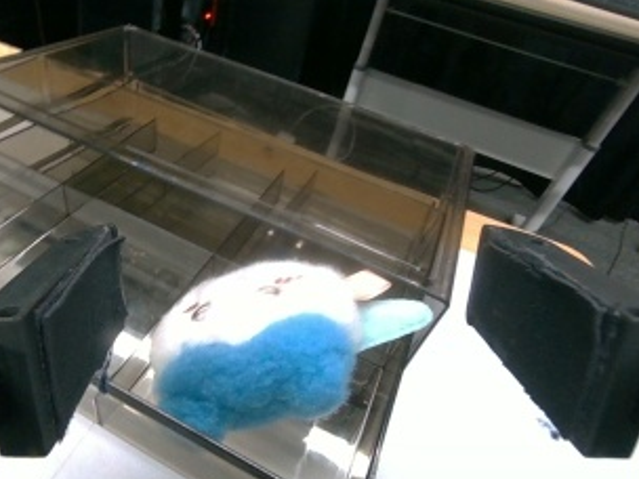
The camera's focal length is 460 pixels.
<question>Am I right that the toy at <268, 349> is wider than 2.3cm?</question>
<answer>Yes</answer>
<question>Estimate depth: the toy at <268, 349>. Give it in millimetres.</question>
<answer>Around 116mm</answer>
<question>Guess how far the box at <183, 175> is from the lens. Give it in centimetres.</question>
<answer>Around 17.6cm</answer>
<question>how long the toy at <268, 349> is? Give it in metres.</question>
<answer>Around 0.086m</answer>
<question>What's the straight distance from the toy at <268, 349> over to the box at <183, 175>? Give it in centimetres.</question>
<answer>Around 8.5cm</answer>
